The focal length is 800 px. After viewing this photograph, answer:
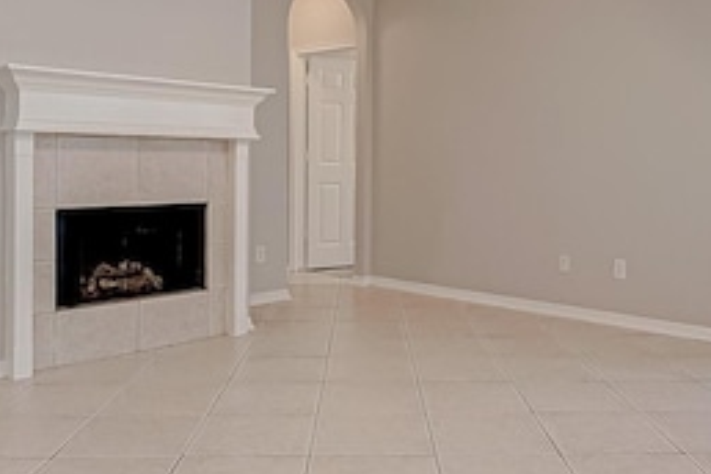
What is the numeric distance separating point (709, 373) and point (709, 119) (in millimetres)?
1465

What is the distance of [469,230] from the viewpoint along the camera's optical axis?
5.92 metres

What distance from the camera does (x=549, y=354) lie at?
14.4ft

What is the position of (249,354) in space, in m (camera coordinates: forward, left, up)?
(4.45, 0.54, -0.58)

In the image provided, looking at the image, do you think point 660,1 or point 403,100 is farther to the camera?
point 403,100

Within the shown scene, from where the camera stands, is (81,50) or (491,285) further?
(491,285)

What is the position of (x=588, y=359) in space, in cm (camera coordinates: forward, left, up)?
(426, -123, -62)

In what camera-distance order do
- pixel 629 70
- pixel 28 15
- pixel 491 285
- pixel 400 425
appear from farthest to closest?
pixel 491 285 > pixel 629 70 > pixel 28 15 > pixel 400 425

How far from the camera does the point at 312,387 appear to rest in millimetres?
3819

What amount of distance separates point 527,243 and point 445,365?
1680 millimetres

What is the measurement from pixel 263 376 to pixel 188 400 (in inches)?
18.1

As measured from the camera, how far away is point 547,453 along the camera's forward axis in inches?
117

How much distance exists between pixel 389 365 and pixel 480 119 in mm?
2269

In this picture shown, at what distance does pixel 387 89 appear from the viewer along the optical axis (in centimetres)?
639

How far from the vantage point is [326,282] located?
6.74 metres

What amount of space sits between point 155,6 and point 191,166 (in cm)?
91

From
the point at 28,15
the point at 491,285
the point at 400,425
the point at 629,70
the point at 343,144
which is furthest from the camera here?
the point at 343,144

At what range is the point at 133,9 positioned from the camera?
14.1 ft

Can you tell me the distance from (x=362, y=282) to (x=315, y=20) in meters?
2.52

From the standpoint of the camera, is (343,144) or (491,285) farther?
(343,144)

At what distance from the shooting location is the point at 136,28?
4340mm

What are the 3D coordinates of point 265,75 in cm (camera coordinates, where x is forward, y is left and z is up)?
(573, 63, 117)

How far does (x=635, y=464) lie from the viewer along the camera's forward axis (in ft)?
9.33
